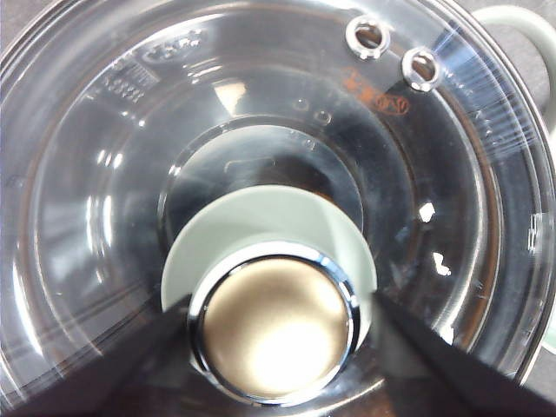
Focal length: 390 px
From the point at (x=3, y=369), how far is the point at (x=361, y=323)?
(1) 75 millimetres (2) 145 millimetres
Answer: 2
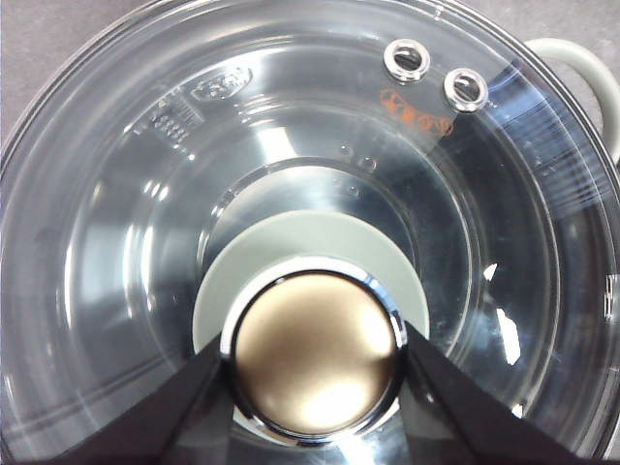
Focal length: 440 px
From the point at (x=63, y=20), how far is the point at (x=315, y=439)?
(1) 334 millimetres (2) 207 millimetres
Answer: 1
